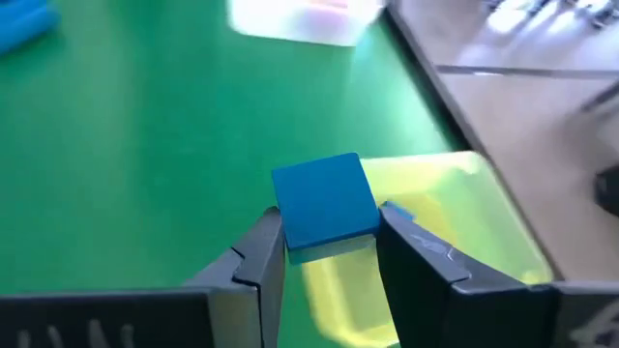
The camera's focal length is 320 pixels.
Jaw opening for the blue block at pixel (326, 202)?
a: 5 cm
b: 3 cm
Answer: b
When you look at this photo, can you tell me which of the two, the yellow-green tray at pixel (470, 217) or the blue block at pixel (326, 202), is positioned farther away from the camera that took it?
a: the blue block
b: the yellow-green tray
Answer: b
